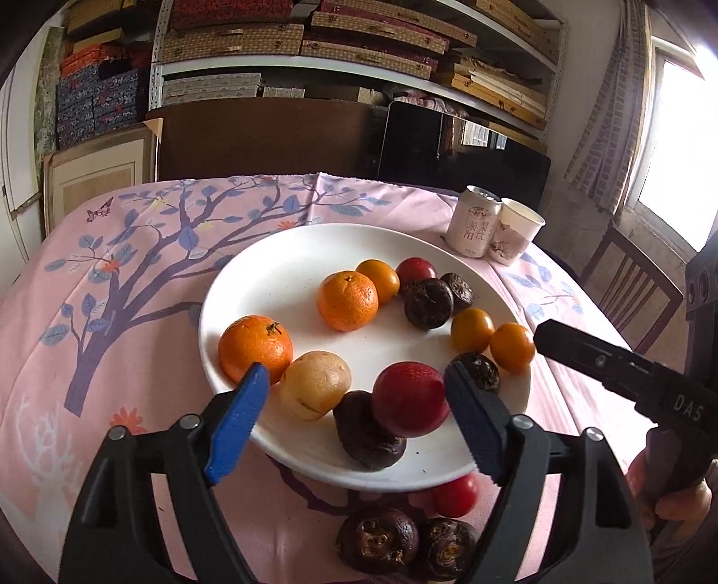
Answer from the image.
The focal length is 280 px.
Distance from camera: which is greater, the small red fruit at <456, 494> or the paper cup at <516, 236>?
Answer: paper cup
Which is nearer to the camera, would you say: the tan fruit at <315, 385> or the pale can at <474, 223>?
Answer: tan fruit
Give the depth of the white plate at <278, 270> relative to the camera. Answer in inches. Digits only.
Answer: 9.5
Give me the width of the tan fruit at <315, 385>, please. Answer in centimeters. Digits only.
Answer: 3.2
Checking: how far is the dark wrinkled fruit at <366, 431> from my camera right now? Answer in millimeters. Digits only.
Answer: 127
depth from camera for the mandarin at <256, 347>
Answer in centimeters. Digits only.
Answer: 14.2
